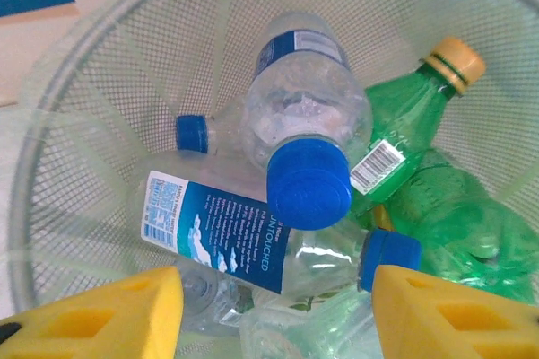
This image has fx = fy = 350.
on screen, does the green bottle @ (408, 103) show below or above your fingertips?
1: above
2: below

1

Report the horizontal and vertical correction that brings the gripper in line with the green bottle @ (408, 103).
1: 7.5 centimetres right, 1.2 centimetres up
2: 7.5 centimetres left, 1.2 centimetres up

1

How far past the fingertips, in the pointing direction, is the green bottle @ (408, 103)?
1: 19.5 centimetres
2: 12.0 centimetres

2

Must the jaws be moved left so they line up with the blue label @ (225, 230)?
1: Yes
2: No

1

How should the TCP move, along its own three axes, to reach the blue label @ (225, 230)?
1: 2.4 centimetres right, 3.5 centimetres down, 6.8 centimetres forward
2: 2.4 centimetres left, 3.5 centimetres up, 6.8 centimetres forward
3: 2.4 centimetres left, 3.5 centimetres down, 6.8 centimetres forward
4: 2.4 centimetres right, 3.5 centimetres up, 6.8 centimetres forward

3

